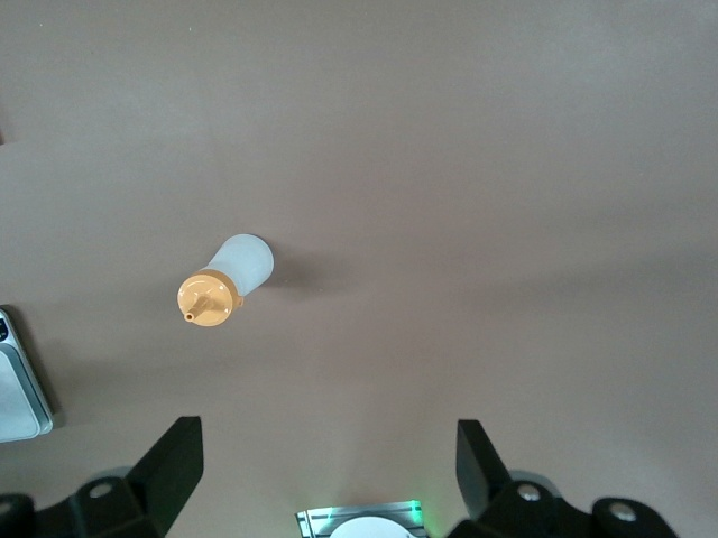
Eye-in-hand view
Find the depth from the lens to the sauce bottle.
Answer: 42 cm
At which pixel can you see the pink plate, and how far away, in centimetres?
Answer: This photo doesn't show any pink plate.
